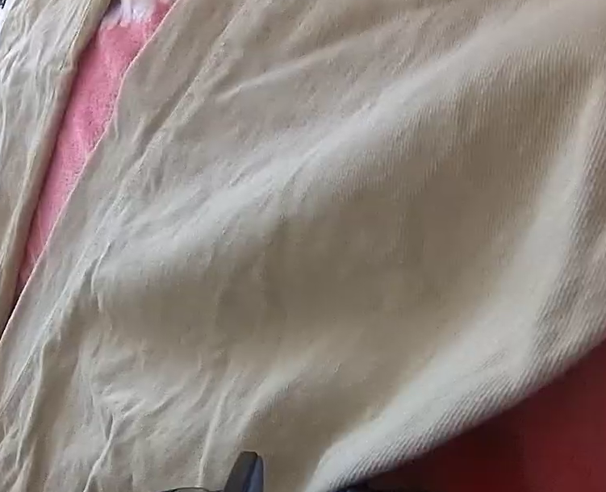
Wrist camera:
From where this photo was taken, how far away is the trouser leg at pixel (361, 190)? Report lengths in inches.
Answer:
approx. 4.4 inches
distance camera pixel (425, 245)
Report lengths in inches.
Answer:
approx. 4.3 inches
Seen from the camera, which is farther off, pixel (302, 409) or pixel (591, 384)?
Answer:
pixel (302, 409)
